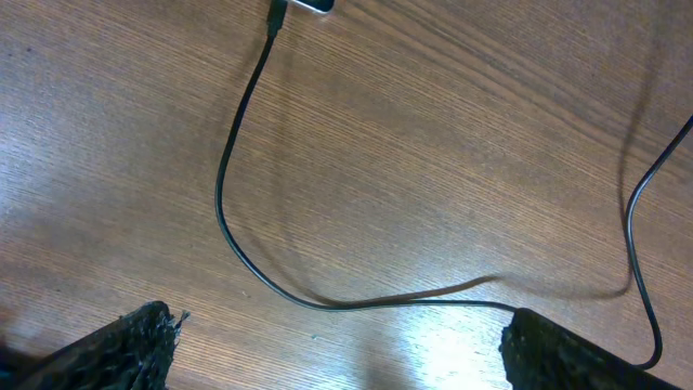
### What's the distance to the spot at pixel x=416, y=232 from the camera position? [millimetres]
279 mm

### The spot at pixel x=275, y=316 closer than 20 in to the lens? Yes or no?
Yes

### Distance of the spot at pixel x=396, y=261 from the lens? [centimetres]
28 cm

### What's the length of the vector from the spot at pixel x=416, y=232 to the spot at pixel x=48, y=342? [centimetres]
29 cm

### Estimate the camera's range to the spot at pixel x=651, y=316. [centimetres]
31 cm

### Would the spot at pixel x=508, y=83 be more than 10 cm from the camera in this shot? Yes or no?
Yes

